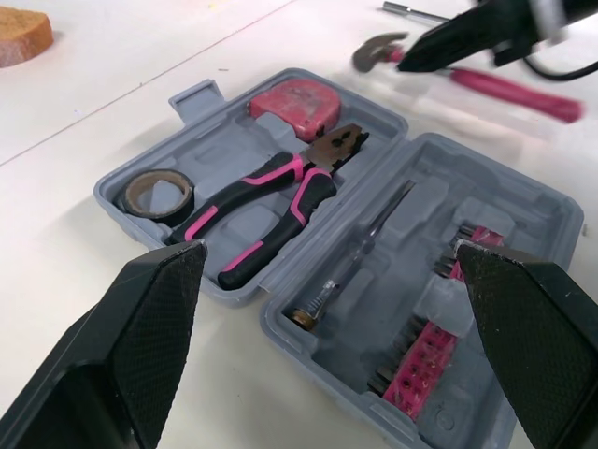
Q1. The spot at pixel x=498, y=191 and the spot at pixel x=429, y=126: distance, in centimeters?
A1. That's roughly 8.9 cm.

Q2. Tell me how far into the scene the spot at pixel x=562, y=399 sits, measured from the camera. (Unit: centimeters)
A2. I'd say 6.3 cm.

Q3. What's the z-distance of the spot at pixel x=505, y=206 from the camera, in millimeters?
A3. About 249 mm from the camera.

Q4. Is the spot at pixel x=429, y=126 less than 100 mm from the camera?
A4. no

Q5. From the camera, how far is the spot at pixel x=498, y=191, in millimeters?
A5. The depth is 254 mm.

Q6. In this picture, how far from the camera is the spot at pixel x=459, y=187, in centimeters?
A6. Depth: 25.4 cm.

